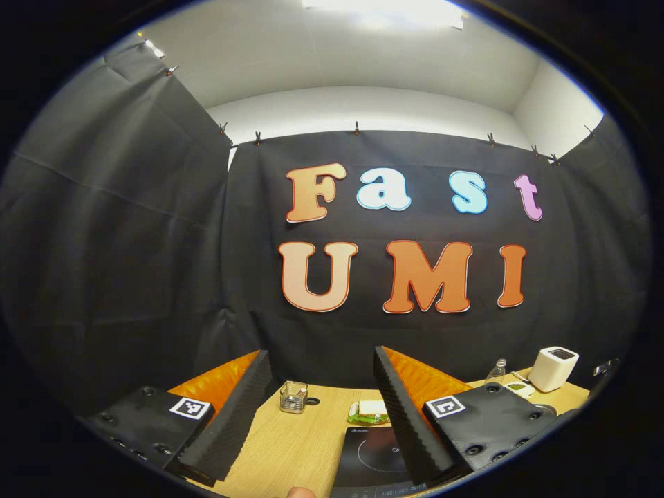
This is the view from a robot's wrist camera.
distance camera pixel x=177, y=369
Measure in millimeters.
Pixel x=177, y=369 sits about 480 millimeters away.
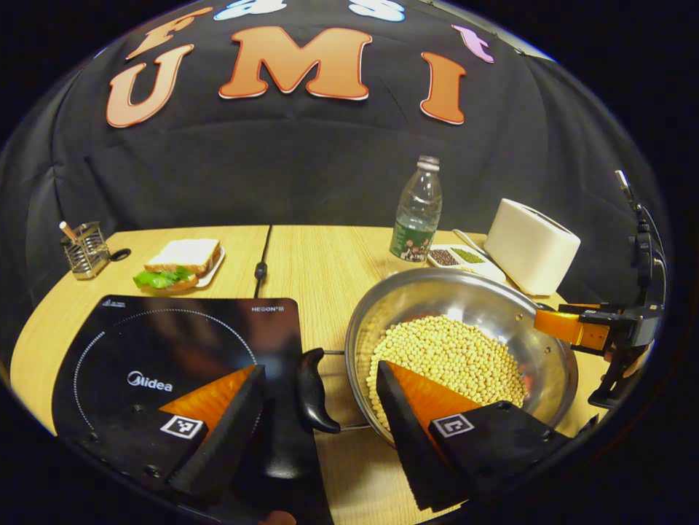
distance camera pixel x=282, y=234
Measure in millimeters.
Pixel x=282, y=234 sits about 508 millimeters away.
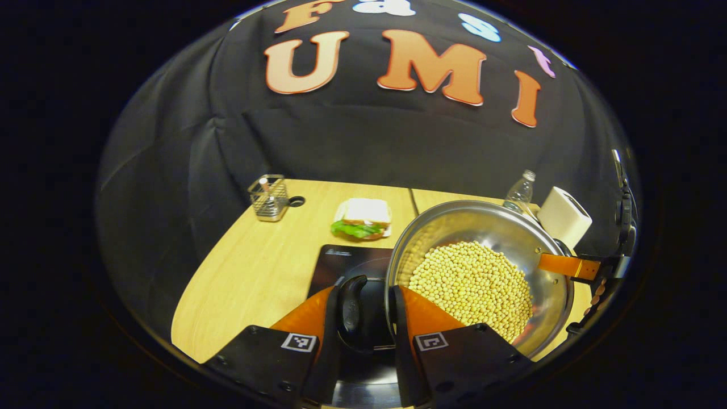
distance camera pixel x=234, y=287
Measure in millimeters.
Pixel x=234, y=287 sits about 252 millimeters away.
